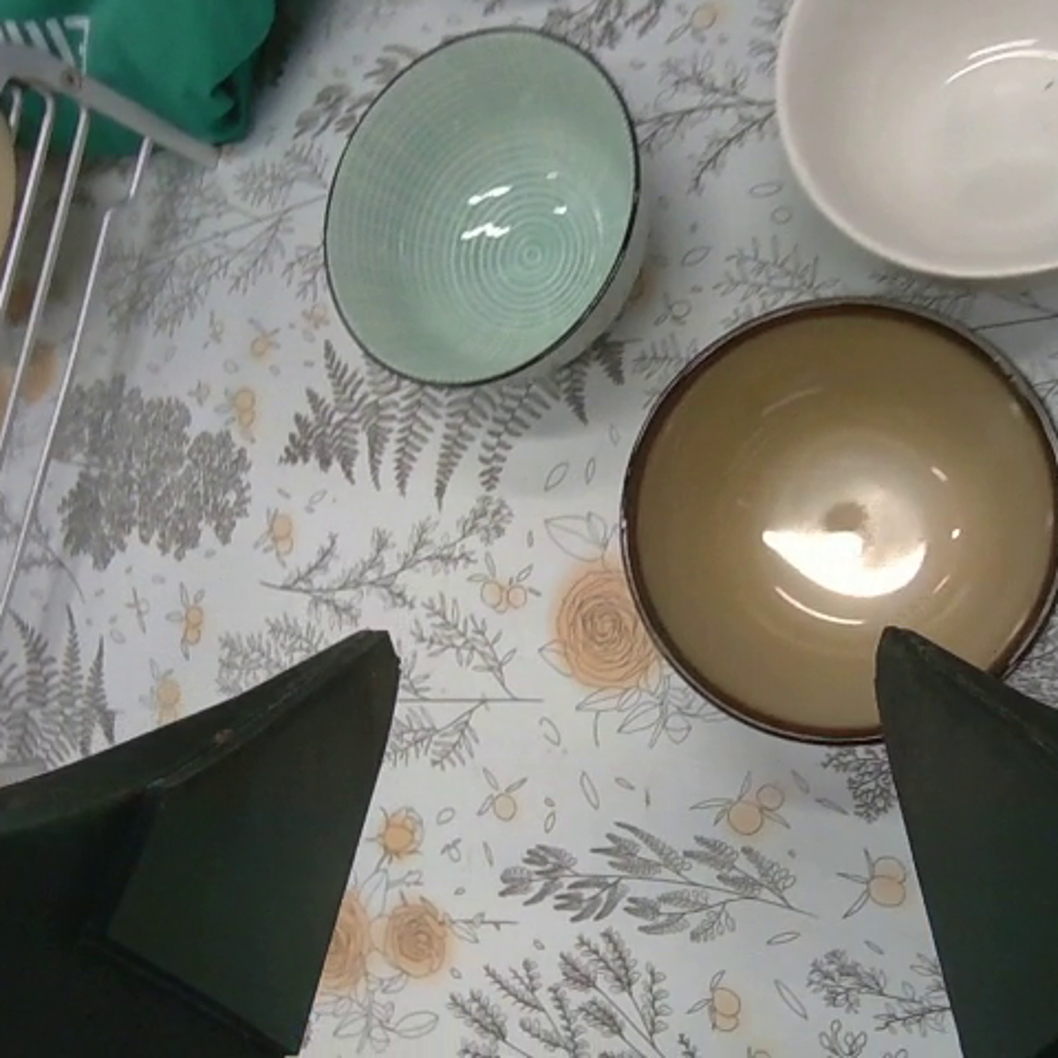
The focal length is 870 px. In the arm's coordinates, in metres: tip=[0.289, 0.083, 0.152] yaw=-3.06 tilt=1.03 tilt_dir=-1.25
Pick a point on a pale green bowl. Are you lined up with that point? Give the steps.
Pale green bowl: pixel (481, 241)
Where the gripper would land if it went straight down: (777, 642)
Offset right in the image ≈ -0.108 m
Offset up in the image ≈ 0.143 m
Image right, in the arm's axes = (cos(yaw), sin(yaw)) = (cos(-3.06), sin(-3.06)) = (-0.997, -0.082)
Image up, in the arm's axes = (-sin(yaw), cos(yaw)) = (0.082, -0.997)
Move = offset right · image right + offset up · image up = -0.108 · (-0.997, -0.082) + 0.143 · (0.082, -0.997) = (0.119, -0.134) m
Goal = tip + move = (0.289, 0.083) + (0.119, -0.134) = (0.408, -0.051) m
Distance to move = √(0.119² + (-0.134)²) = 0.179 m
Lined up (within 0.02 m)? 0.179 ≥ 0.02, so no
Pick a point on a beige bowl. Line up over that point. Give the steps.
Beige bowl: pixel (849, 474)
Where the gripper would land if it went straight down: (777, 642)
Offset right in the image ≈ 0.018 m
Offset up in the image ≈ 0.051 m
Image right, in the arm's axes = (cos(yaw), sin(yaw)) = (cos(-3.06), sin(-3.06)) = (-0.997, -0.082)
Image up, in the arm's axes = (-sin(yaw), cos(yaw)) = (0.082, -0.997)
Move = offset right · image right + offset up · image up = 0.018 · (-0.997, -0.082) + 0.051 · (0.082, -0.997) = (-0.014, -0.052) m
Goal = tip + move = (0.289, 0.083) + (-0.014, -0.052) = (0.275, 0.031) m
Distance to move = √((-0.014)² + (-0.052)²) = 0.054 m
Lined up before moving (within 0.02 m)? 0.054 ≥ 0.02, so no
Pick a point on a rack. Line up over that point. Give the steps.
Rack: pixel (3, 76)
Where the gripper would land if it went straight down: (777, 642)
Offset right in the image ≈ -0.261 m
Offset up in the image ≈ 0.201 m
Image right, in the arm's axes = (cos(yaw), sin(yaw)) = (cos(-3.06), sin(-3.06)) = (-0.997, -0.082)
Image up, in the arm's axes = (-sin(yaw), cos(yaw)) = (0.082, -0.997)
Move = offset right · image right + offset up · image up = -0.261 · (-0.997, -0.082) + 0.201 · (0.082, -0.997) = (0.277, -0.179) m
Goal = tip + move = (0.289, 0.083) + (0.277, -0.179) = (0.566, -0.096) m
Distance to move = √(0.277² + (-0.179)²) = 0.330 m
Lined up before moving (within 0.02 m)? 0.330 ≥ 0.02, so no
